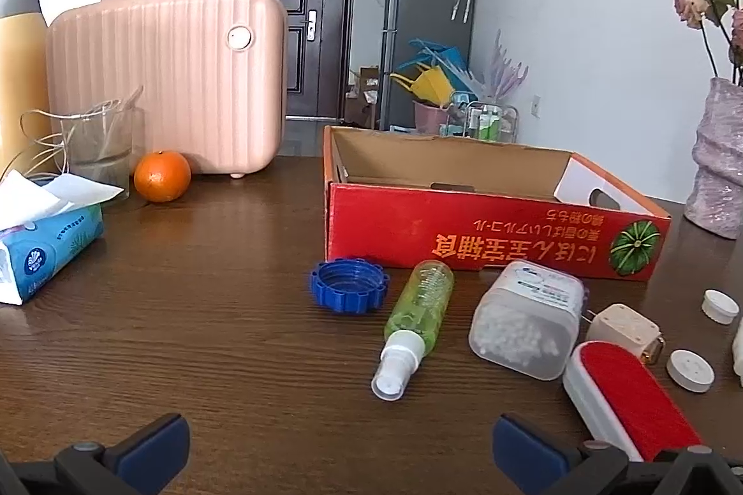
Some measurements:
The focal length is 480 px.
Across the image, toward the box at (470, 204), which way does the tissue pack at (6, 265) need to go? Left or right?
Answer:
right
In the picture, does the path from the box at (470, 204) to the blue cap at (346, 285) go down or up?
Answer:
down
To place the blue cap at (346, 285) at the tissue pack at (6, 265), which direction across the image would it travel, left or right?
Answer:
left
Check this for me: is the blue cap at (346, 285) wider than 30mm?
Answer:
Yep
